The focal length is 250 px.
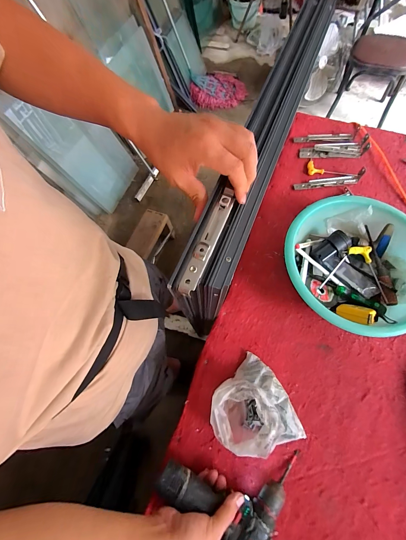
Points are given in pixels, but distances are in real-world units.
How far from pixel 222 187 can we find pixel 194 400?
0.45m

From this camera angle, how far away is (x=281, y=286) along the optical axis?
620 millimetres

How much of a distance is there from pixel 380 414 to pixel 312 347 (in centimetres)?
17.7

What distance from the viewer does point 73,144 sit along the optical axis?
1.82 metres

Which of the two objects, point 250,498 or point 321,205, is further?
point 321,205

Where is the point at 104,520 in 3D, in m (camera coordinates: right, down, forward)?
(-0.136, 0.347, 0.374)

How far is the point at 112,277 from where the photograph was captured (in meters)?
0.34

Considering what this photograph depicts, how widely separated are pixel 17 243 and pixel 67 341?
0.404 feet

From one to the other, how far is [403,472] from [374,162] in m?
0.76

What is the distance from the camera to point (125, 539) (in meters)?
0.37

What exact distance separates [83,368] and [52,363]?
1.58 inches

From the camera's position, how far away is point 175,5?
190.0 cm

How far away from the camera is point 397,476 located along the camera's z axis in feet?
1.59

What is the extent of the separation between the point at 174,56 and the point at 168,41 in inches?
4.01

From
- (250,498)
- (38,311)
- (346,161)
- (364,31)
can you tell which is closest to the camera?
(38,311)

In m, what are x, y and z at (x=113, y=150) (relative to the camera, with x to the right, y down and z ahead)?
(-0.682, -0.927, 1.848)

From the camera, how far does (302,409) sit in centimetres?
53.6

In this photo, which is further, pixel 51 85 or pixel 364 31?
pixel 364 31

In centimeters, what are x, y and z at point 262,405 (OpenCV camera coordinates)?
(11.1, 24.6, 46.7)

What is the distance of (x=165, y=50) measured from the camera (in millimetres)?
1743

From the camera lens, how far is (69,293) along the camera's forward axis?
29.0 cm

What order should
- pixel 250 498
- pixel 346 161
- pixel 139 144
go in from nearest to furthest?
pixel 139 144 → pixel 250 498 → pixel 346 161
